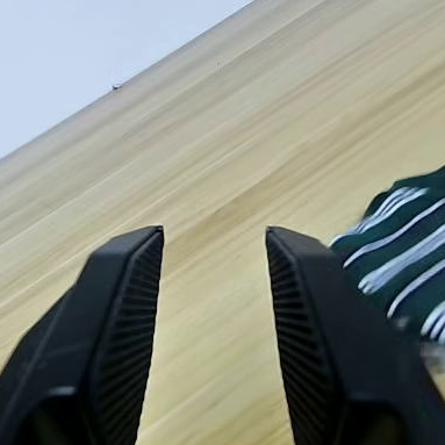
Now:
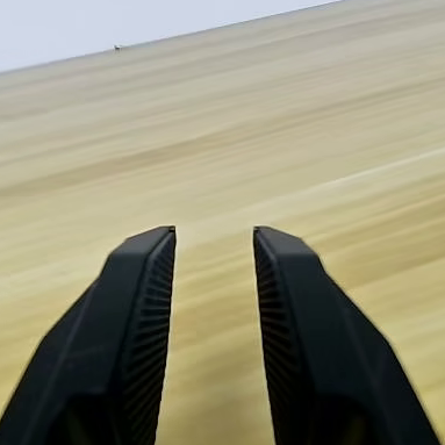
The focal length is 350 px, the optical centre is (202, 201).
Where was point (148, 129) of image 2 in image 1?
[199, 182]
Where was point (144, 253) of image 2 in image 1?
on the gripper
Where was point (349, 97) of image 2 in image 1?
[401, 80]
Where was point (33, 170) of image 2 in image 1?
hidden
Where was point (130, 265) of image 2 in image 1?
on the gripper
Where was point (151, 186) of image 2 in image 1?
[240, 257]
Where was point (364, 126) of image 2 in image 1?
[441, 114]
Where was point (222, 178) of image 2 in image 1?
[314, 227]
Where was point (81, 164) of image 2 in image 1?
hidden
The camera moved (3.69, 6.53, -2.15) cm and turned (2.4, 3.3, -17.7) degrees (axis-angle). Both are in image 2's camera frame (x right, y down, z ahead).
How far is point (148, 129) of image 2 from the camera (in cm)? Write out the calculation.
In image 1: (199, 182)
Lens distortion: small
Corrected for the turn = (199, 182) rotated by (-2.4, -3.3, 17.7) degrees = (183, 193)
Disparity in y = 193 - 129 = 64 px
Pixels from centre = 193 - 201 = -8 px
Depth = (focal length * move down - pixels from centre * move ahead) / disparity = (350 * 6.53 - (-8) * (-2.15)) / 64 = (2285.5 - 17.2) / 64 = 2268.3 / 64 = 35.4 cm
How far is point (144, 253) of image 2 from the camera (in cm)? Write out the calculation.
In image 1: it moves with the camera, so can't triangulate
Estimated depth: about 7.6 cm
